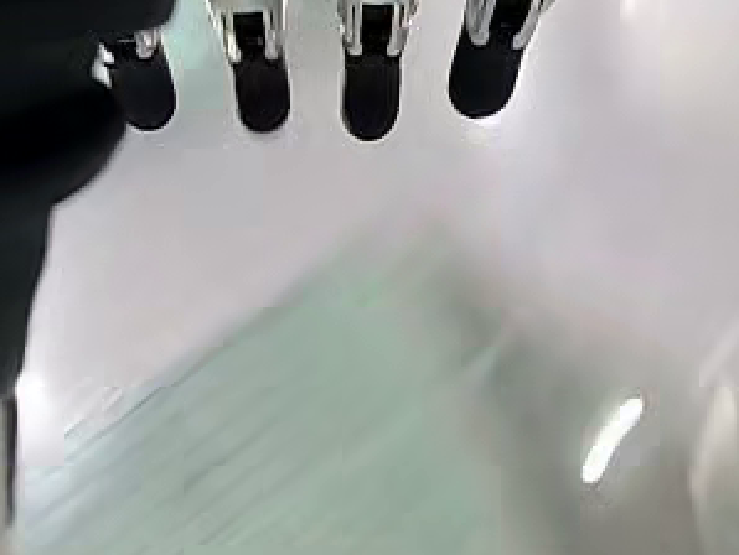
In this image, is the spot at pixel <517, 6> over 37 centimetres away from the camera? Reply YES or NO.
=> NO
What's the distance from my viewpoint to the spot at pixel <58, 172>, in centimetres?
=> about 6.0 centimetres
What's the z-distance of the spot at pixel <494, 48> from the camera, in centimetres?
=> about 18.2 centimetres
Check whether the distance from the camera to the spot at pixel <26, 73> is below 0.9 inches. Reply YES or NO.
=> NO
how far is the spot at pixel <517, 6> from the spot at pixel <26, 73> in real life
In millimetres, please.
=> about 129 millimetres
